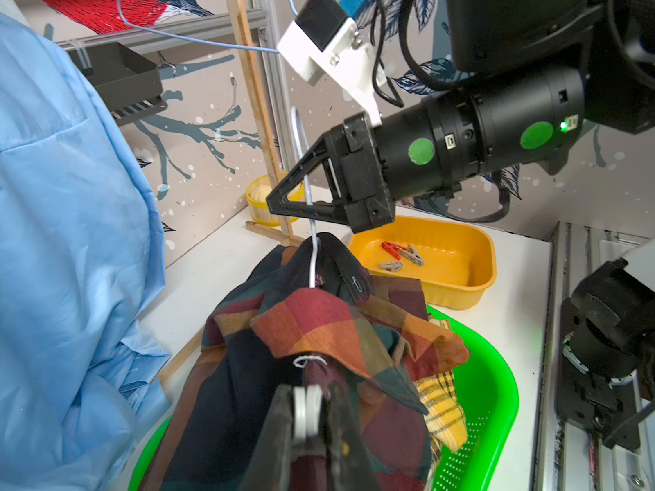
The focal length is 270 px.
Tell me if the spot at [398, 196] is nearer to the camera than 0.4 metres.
Yes
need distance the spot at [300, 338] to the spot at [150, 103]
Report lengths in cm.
Straight line: 48 centimetres.
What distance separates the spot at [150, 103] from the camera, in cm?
I'd estimate 43 centimetres.
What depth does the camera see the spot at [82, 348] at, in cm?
I'd say 31 centimetres.
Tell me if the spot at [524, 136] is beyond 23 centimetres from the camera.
No
